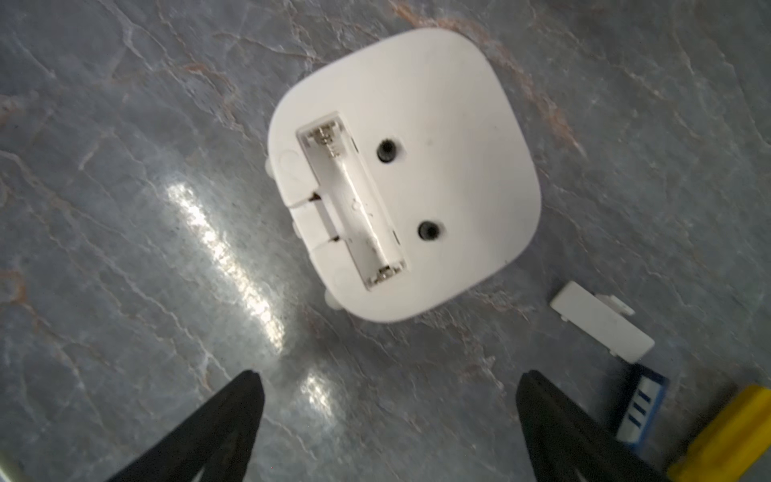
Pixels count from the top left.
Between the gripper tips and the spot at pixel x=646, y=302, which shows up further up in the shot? the spot at pixel x=646, y=302
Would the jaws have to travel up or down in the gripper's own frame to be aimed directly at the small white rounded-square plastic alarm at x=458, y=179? up
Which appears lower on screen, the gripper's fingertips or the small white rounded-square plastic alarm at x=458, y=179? the gripper's fingertips
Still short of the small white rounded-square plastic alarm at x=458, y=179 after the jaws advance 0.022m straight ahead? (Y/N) Y
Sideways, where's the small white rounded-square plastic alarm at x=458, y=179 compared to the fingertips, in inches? right: 1.0
